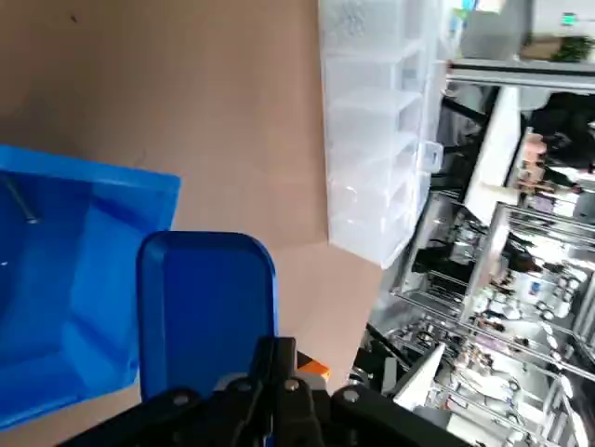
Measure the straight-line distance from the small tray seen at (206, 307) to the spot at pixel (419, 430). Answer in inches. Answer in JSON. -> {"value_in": 4.5}
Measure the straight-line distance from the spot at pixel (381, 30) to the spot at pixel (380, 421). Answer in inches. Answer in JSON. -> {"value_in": 14.5}
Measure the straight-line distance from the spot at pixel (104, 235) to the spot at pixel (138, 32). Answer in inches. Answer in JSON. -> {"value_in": 5.6}
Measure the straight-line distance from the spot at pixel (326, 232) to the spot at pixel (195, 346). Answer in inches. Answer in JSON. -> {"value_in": 16.0}
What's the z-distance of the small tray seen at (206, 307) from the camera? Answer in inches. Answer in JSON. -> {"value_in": 6.8}
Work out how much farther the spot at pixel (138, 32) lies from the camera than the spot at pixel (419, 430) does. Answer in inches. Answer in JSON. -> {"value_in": 6.3}
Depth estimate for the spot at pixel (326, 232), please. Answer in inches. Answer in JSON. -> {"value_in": 22.2}
